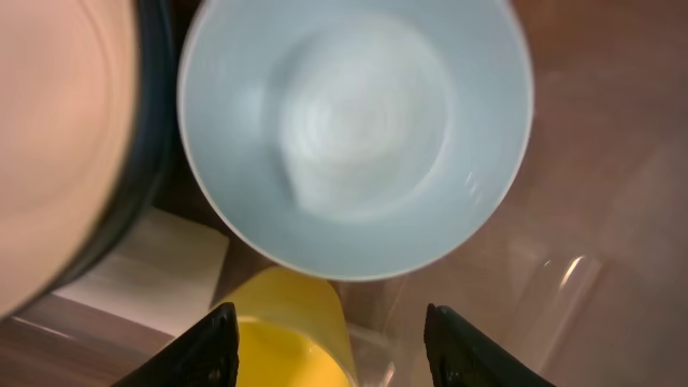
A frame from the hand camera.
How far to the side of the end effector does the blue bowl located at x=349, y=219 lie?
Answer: Best guess: 0.4 centimeters to the right.
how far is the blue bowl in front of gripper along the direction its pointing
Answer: Approximately 7.1 centimeters.
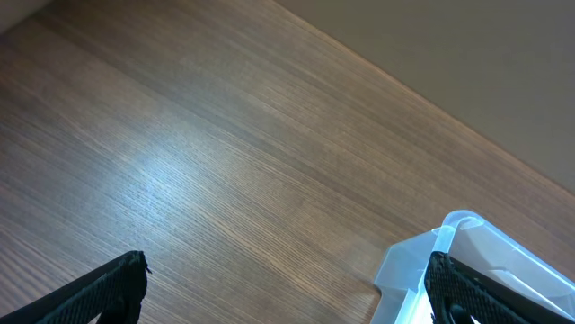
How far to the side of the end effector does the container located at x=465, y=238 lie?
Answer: Best guess: 18.8 centimeters to the right.
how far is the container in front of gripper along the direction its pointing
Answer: Approximately 17.1 centimeters.
